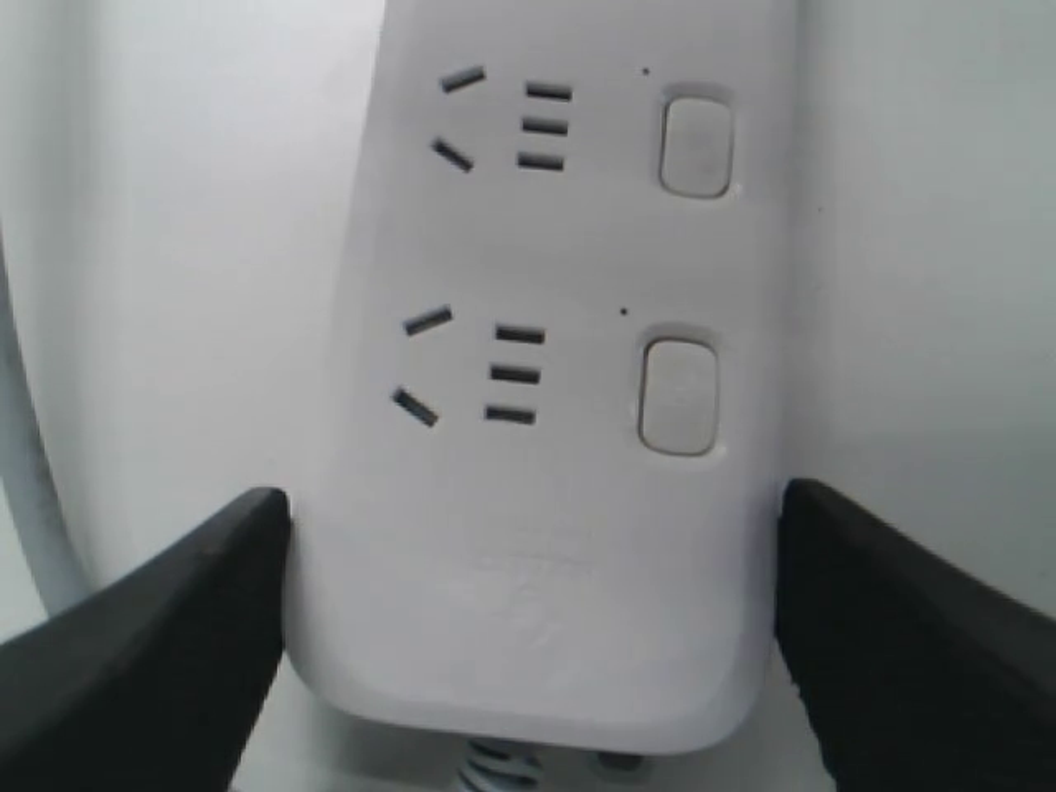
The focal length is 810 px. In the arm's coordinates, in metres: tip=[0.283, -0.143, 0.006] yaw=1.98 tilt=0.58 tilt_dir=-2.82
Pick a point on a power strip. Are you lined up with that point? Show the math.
Power strip: pixel (546, 561)
Spot straight below the gripper: (536, 575)
Gap right in the image ≈ 0.001 m
Gap up in the image ≈ 0.002 m
Image right, in the arm's axes = (cos(yaw), sin(yaw)) = (cos(1.98), sin(1.98)) = (-0.398, 0.917)
Image up, in the arm's axes = (-sin(yaw), cos(yaw)) = (-0.917, -0.398)
Move = gap right × image right + gap up × image up = 0.001 × (-0.398, 0.917) + 0.002 × (-0.917, -0.398) = (-0.002, 0.000) m
Goal = tip + move = (0.283, -0.143) + (-0.002, 0.000) = (0.281, -0.143) m
Distance to move = √((-0.002)² + 0.000²) = 0.002 m
Lined up (within 0.02 m)? 0.002 < 0.02, so yes
